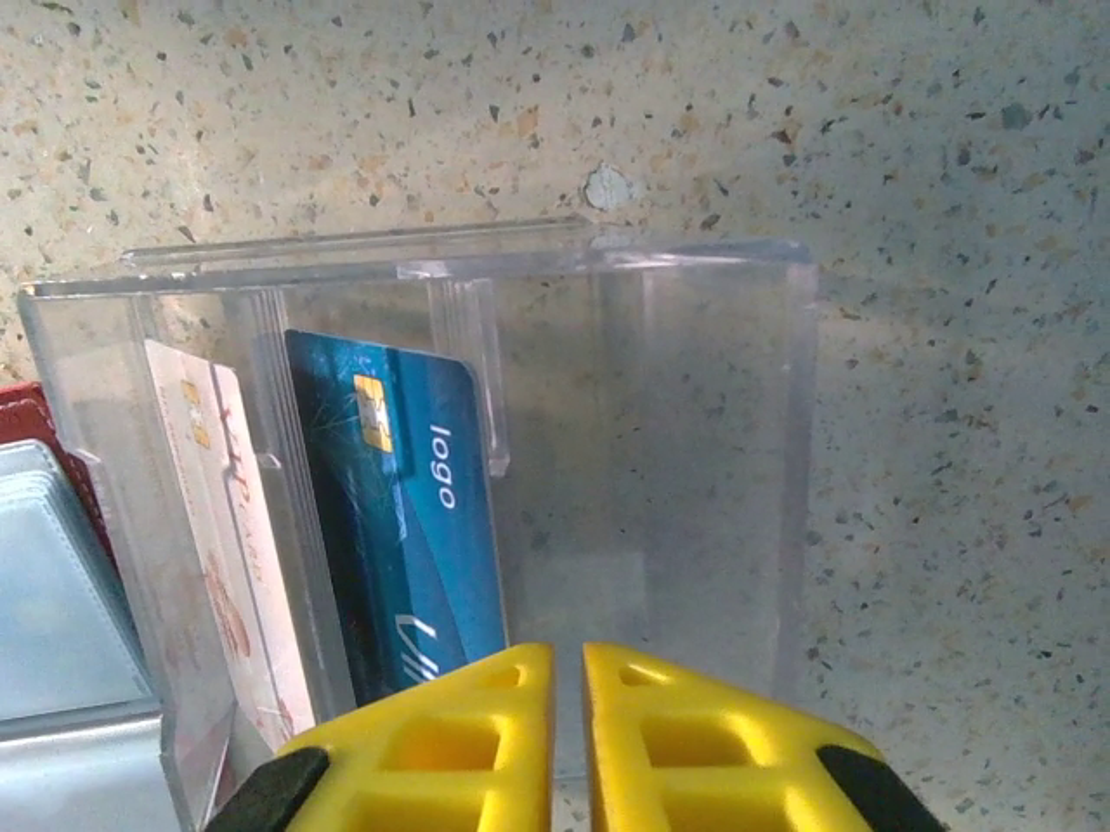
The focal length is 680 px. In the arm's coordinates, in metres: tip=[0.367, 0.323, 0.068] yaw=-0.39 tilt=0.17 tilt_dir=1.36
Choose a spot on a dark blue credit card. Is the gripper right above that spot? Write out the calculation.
Dark blue credit card: at (391, 429)
Going straight down, the gripper lands at: (573, 514)
Error right in the picture ≈ -0.024 m
Error up in the picture ≈ 0.032 m
Picture right, in the arm's axes = (cos(yaw), sin(yaw)) = (cos(-0.39), sin(-0.39)) = (0.925, -0.380)
Picture up, in the arm's axes = (-sin(yaw), cos(yaw)) = (0.380, 0.925)
Move = error right × picture right + error up × picture up = -0.024 × (0.925, -0.380) + 0.032 × (0.380, 0.925) = (-0.010, 0.039) m
Target = tip + move = (0.367, 0.323) + (-0.010, 0.039) = (0.357, 0.362) m
Distance to move = √((-0.010)² + 0.039²) = 0.040 m
Lined up (within 0.02 m)? 0.040 ≥ 0.02, so no
